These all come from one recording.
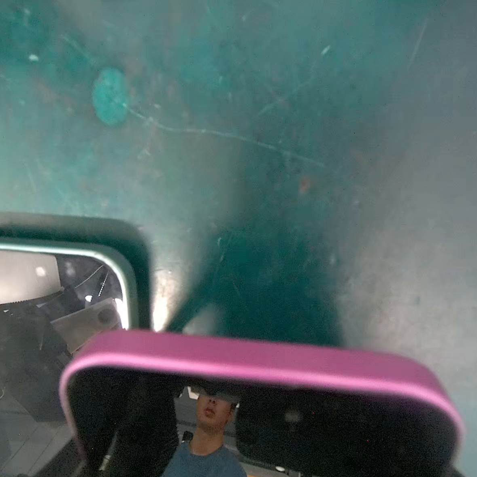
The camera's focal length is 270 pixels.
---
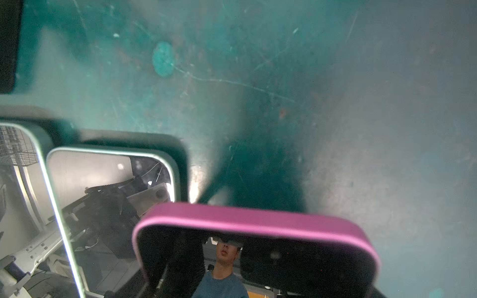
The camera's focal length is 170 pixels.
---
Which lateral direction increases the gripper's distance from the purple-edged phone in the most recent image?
left
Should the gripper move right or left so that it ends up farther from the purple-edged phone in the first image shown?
left
